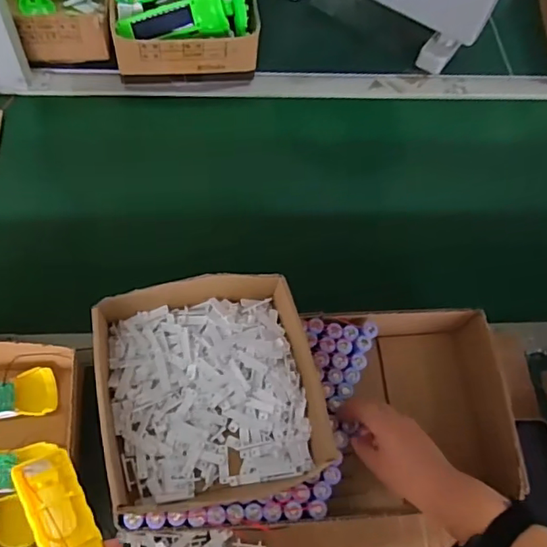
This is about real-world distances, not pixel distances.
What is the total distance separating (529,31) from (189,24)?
1.996 ft

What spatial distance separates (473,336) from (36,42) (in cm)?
73.5

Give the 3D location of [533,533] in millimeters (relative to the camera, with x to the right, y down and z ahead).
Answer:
(197, 199, 397)

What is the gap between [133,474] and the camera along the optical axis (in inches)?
18.95

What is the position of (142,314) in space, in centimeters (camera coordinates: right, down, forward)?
(-13.7, 4.4, 53.8)

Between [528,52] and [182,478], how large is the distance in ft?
3.012

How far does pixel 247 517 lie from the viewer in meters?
0.488

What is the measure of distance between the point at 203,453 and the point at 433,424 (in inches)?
11.25

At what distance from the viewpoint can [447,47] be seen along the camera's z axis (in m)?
0.907

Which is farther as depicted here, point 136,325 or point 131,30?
point 131,30

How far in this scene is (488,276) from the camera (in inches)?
51.59

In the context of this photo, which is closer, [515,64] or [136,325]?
[136,325]

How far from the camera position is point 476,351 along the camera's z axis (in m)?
0.610

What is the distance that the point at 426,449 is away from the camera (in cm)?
48.6

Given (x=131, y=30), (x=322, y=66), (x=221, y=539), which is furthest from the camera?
(x=322, y=66)

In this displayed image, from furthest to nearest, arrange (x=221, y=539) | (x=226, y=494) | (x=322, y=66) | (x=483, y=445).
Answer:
(x=322, y=66), (x=483, y=445), (x=221, y=539), (x=226, y=494)

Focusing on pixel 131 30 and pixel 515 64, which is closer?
pixel 131 30

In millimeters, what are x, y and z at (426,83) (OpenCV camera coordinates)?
(246, -304, 901)

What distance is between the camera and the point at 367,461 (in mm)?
513

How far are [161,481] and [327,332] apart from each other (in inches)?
9.32

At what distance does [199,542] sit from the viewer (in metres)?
0.528

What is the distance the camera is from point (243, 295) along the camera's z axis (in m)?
0.548

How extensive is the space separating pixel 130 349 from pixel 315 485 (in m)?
0.230
